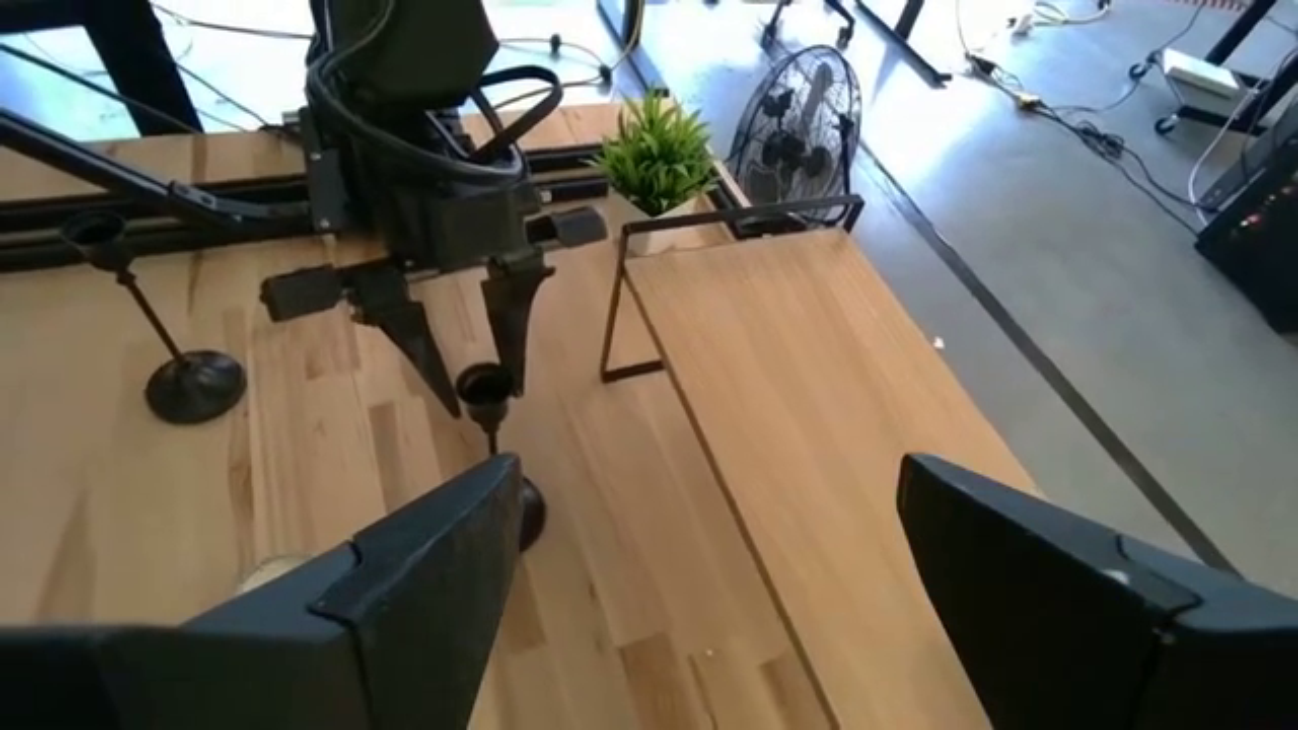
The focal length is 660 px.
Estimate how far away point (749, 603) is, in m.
0.493
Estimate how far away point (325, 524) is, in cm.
48.0
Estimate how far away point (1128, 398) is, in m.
1.914
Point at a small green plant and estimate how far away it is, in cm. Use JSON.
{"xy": [656, 161], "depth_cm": 60.8}
